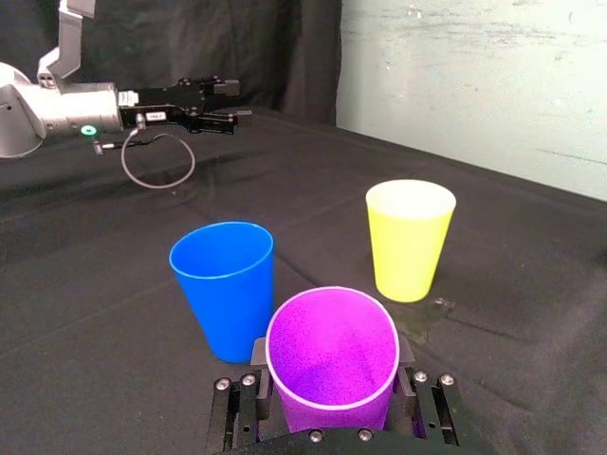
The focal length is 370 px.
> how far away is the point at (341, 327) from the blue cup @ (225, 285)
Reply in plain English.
The vector from the blue cup @ (225, 285) to the point at (341, 327) has a length of 6.8 cm.
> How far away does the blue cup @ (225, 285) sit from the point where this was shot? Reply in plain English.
Measured from the camera, the blue cup @ (225, 285) is 20.7 cm away.
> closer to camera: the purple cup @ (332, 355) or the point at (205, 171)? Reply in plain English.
Of the purple cup @ (332, 355) and the point at (205, 171), the shallower in depth is the purple cup @ (332, 355).
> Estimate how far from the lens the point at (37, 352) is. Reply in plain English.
Along the camera's viewing axis, the point at (37, 352) is 27.5 cm out.
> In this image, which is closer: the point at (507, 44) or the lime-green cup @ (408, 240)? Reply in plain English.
The nearer to the camera, of the point at (507, 44) and the lime-green cup @ (408, 240), is the lime-green cup @ (408, 240).
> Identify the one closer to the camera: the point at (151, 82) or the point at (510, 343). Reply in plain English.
Between the point at (151, 82) and the point at (510, 343), the one that comes first in depth is the point at (510, 343).
